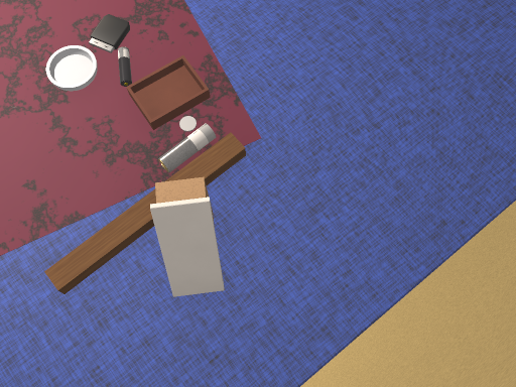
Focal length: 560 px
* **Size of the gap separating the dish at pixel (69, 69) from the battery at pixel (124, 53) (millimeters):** 26 millimeters
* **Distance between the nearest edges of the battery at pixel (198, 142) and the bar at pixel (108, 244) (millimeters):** 11 millimeters
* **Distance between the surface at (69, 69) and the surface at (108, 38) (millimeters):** 63 millimeters
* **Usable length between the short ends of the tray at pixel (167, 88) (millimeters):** 74 millimeters
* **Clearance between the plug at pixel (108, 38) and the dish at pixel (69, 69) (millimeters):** 12 millimeters
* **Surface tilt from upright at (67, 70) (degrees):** 90°
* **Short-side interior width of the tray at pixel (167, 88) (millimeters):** 52 millimeters
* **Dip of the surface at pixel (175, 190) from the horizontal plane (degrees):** 0°
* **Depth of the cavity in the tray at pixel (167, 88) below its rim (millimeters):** 15 millimeters
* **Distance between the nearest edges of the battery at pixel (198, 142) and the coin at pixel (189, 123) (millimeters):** 11 millimeters
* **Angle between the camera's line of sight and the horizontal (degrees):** 69°
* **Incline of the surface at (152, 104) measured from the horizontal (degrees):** 0°
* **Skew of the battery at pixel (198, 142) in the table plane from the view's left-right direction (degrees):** 41°
